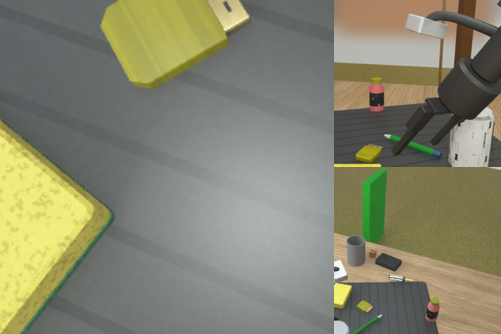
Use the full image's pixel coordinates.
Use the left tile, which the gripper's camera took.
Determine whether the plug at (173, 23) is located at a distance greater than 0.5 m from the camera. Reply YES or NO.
NO

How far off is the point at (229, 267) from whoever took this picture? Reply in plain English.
Maybe 0.235 m.

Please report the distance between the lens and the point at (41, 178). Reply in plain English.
I'd estimate 0.224 m.

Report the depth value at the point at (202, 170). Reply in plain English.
Somewhere near 0.243 m.

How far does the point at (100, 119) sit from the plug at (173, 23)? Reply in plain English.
Best guess: 0.048 m.

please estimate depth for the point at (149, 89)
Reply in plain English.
Approximately 0.253 m.

